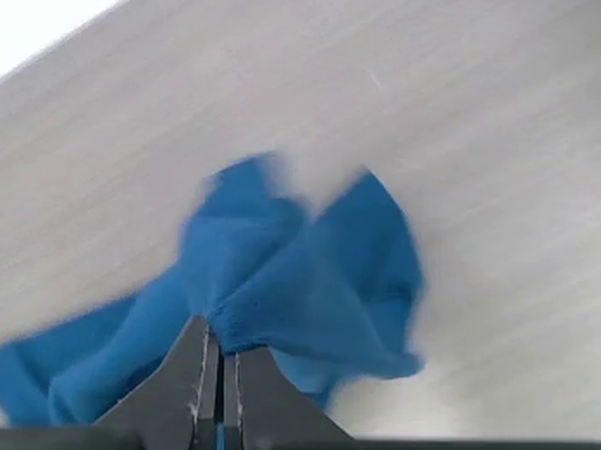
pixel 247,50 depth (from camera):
21.7 in.
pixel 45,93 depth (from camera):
23.5 in.
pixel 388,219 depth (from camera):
18.9 in.
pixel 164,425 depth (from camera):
3.3 in.
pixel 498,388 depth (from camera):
17.3 in.
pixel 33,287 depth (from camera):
21.6 in.
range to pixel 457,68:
19.7 in.
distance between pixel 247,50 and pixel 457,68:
6.5 in.
